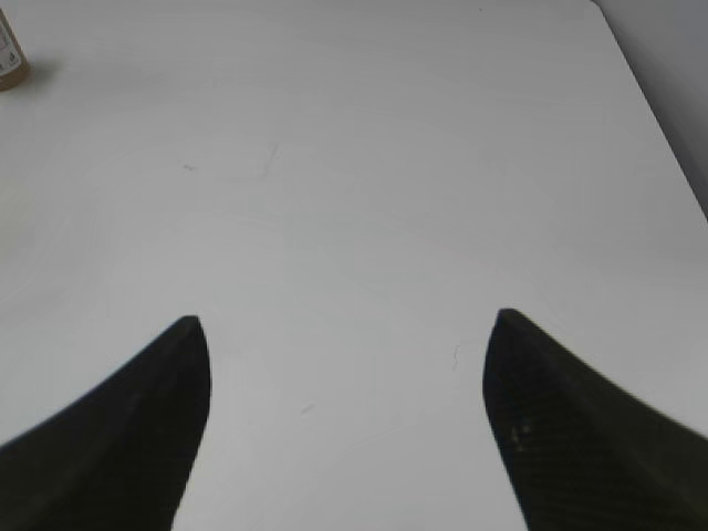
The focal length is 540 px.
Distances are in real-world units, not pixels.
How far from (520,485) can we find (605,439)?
0.119ft

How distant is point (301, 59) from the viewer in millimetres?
533

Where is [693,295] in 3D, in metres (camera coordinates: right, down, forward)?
(0.232, 0.035, 0.378)

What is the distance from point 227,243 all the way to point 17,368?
15.1 cm

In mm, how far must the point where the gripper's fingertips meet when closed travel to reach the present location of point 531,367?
40

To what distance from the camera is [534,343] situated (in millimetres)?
103

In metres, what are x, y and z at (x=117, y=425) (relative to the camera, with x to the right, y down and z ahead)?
(-0.033, 0.025, 0.076)

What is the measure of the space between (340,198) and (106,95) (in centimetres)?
24.4

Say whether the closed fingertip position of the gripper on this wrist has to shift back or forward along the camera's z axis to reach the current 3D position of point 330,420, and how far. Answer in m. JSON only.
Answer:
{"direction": "forward", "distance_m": 0.200}

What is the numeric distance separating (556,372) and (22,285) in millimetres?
383

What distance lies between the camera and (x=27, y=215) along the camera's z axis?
16.13 inches

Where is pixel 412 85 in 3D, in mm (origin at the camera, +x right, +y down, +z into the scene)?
(52, -150, 511)

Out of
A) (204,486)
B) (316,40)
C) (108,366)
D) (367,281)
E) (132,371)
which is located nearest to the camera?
(132,371)

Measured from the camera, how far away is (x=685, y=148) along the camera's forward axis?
0.523m

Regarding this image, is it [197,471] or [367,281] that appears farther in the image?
[367,281]

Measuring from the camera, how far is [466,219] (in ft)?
1.361

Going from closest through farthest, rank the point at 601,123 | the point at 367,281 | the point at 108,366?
the point at 108,366, the point at 367,281, the point at 601,123

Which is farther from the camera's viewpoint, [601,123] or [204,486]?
[601,123]

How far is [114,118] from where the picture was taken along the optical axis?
1.561 ft

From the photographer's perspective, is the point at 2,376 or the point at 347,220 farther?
the point at 347,220

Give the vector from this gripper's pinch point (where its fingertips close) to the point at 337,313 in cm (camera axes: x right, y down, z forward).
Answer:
(-1.1, 2.0, 24.3)

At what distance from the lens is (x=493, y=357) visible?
117mm

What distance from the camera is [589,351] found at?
35.1 cm

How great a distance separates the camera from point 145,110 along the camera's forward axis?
483 mm

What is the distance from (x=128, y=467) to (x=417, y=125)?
432mm

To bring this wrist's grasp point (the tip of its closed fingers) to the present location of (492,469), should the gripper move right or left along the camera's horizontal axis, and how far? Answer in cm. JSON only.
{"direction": "right", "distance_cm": 7.8}

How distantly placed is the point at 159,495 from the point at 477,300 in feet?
0.996
